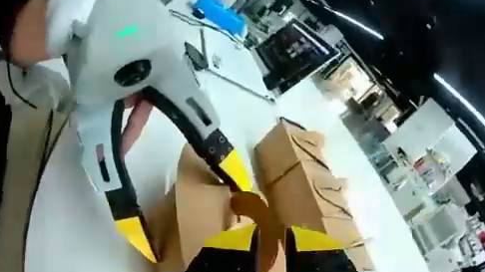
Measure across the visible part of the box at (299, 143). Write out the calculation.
Actual size ≈ 12.7 cm
Edges: (258, 161), (322, 134)
Size in pixels = √((322 - 258)² + (161 - 134)²) = 69 px
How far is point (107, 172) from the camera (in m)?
0.109
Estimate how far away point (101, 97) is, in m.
0.086
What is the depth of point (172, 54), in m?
0.105
